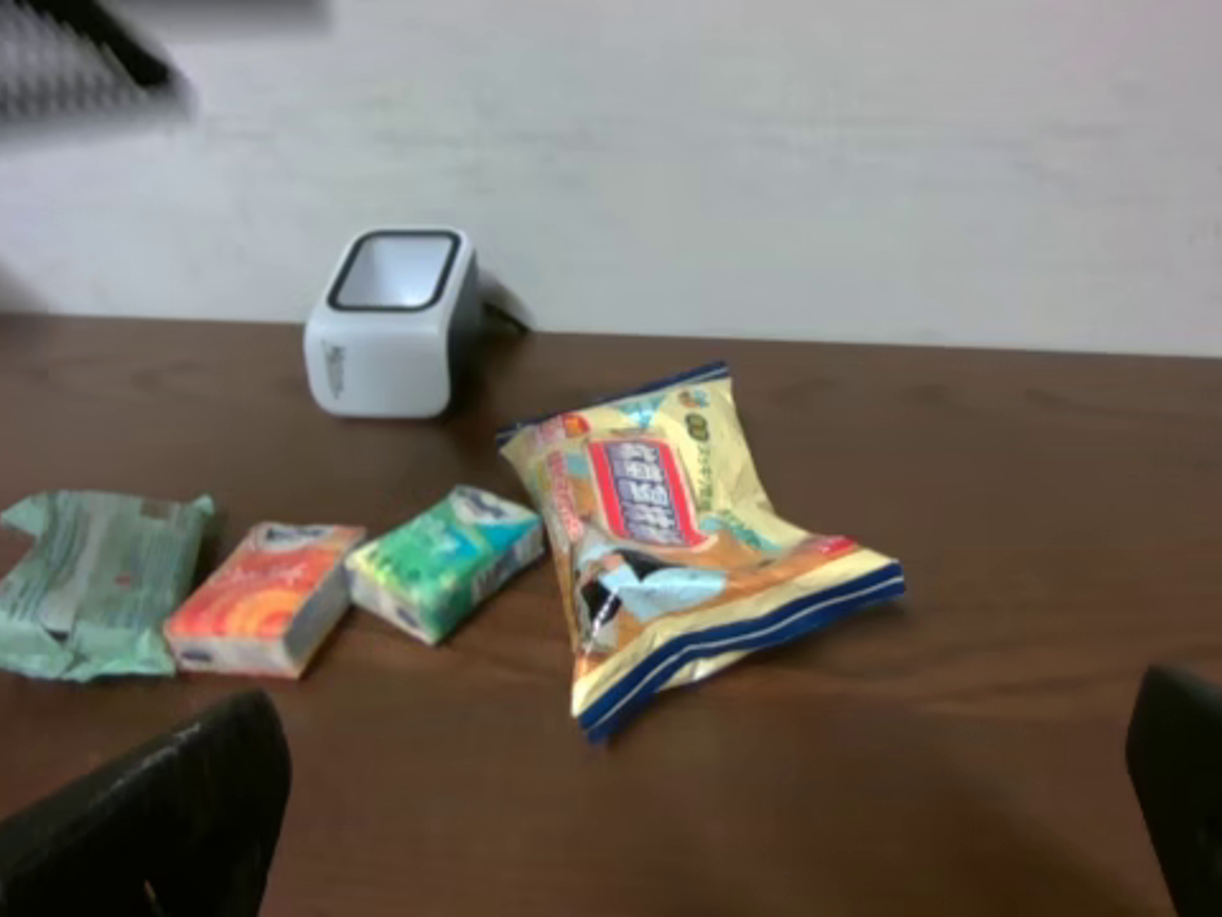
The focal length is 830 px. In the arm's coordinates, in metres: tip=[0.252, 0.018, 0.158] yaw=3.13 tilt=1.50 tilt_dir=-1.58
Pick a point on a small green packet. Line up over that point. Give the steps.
Small green packet: at (70, 622)
Spot straight below the gripper: below the picture
Gap right in the picture ≈ -0.237 m
Gap up in the picture ≈ 0.171 m
Picture right, in the arm's axes = (cos(yaw), sin(yaw)) = (cos(3.13), sin(3.13)) = (-1.000, 0.012)
Picture up, in the arm's axes = (-sin(yaw), cos(yaw)) = (-0.012, -1.000)
Move = gap right × picture right + gap up × picture up = -0.237 × (-1.000, 0.012) + 0.171 × (-0.012, -1.000) = (0.235, -0.174) m
Goal = tip + move = (0.252, 0.018) + (0.235, -0.174) = (0.487, -0.156) m
Distance to move = √(0.235² + (-0.174)²) = 0.292 m
Lined up to begin with (within 0.02 m)? 0.292 ≥ 0.02, so no
